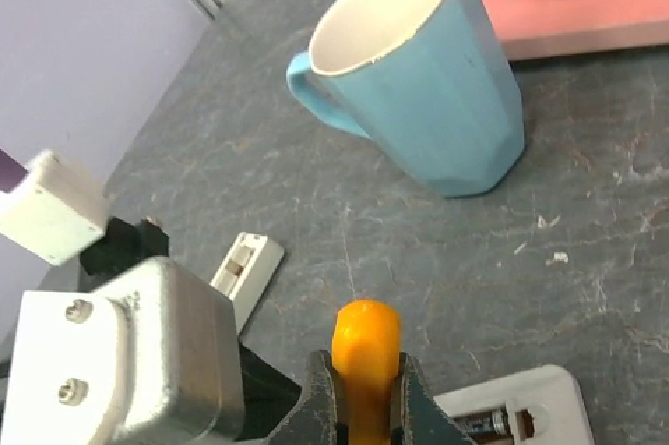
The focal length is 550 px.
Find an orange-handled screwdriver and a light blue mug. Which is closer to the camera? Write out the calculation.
Orange-handled screwdriver: at (369, 328), depth: about 11.9 cm
Light blue mug: at (405, 53), depth: about 22.6 cm
Depths: 11.9 < 22.6
Answer: orange-handled screwdriver
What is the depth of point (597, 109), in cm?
29.6
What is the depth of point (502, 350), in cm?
25.9
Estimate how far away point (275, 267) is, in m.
0.384
